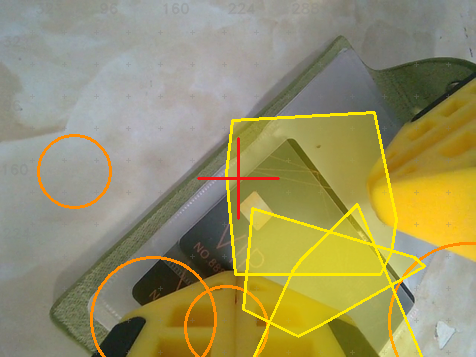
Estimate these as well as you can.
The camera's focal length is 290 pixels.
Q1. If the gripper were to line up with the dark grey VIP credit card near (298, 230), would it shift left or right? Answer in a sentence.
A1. To reach the dark grey VIP credit card near (298, 230), the hand has to go right.

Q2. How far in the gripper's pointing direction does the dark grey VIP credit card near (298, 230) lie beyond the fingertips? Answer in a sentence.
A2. Along the tool axis, the dark grey VIP credit card near (298, 230) sits beyond the tool tip by 1.7 cm.

